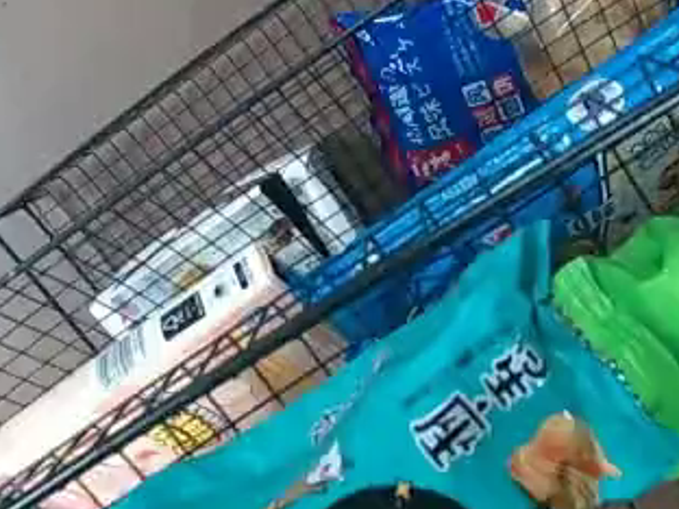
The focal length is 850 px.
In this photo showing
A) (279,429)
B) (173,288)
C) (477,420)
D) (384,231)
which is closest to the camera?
(477,420)

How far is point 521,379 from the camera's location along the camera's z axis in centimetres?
13.9

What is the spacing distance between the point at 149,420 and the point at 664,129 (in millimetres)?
225

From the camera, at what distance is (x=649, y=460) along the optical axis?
5.82 inches

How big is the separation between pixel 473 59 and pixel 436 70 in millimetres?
20

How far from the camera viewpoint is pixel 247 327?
341mm

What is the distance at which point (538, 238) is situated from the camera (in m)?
0.147

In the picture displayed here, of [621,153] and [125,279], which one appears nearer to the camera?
[621,153]

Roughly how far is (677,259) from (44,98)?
0.465 m

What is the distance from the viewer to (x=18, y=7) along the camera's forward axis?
52.2 centimetres

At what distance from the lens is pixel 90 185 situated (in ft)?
1.782

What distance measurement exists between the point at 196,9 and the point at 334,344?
0.816ft

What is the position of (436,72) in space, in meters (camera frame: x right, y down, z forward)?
(0.052, -0.096, 0.448)

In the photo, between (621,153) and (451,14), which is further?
(451,14)

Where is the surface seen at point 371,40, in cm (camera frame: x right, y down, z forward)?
(1.8, -11.4, 45.3)

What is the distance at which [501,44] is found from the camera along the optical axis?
438mm

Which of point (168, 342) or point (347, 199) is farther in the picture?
point (347, 199)

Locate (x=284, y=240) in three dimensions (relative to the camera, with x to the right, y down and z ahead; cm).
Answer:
(-3.0, -0.8, 47.6)

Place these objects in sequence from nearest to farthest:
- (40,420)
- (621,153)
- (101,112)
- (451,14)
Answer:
1. (621,153)
2. (40,420)
3. (451,14)
4. (101,112)

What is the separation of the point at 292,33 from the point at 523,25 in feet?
0.463

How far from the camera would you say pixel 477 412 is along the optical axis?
0.138 metres

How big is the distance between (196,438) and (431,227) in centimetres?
14.5

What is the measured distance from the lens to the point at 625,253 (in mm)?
164
